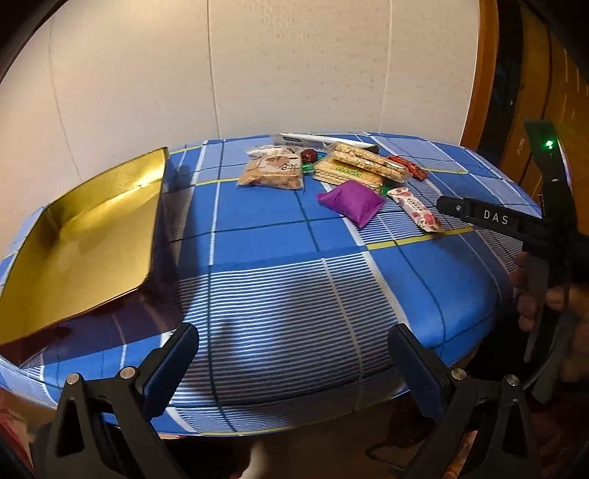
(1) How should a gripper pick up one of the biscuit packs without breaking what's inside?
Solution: Grip it gently by the sides and avoid squeezing hard, since the contents could crumble.
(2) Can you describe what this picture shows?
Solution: Several small wrapped packets lie on a table with a blue checked covering, next to an open container with a gold interior, with dark gripper fingers at the bottom edge.
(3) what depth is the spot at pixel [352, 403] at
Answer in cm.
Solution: 13.6 centimetres
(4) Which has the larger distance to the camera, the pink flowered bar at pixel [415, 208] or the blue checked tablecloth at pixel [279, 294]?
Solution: the pink flowered bar
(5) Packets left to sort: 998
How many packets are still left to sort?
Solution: 998 packets
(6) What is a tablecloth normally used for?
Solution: Covering and protecting a table
